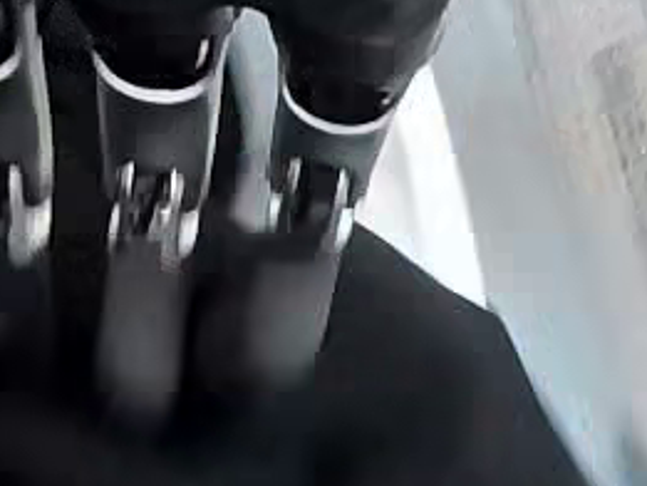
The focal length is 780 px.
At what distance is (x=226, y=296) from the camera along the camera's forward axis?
0.103 metres

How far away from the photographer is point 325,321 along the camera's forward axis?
0.109 metres

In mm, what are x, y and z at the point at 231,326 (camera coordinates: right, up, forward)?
(-12, -11, 103)

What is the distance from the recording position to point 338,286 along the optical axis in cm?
11.1

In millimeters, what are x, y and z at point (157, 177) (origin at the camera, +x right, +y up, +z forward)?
(-20, 8, 96)

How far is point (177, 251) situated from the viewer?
0.101 metres

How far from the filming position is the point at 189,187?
0.098m

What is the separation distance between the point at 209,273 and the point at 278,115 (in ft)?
0.080

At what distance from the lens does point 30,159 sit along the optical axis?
9.1 cm

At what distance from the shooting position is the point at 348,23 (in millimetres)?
68

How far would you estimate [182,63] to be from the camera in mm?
82

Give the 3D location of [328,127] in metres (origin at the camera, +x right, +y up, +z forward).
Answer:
(0.001, 0.013, 0.089)

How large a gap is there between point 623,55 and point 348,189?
59.8 cm

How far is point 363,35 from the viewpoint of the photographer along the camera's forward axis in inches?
2.77
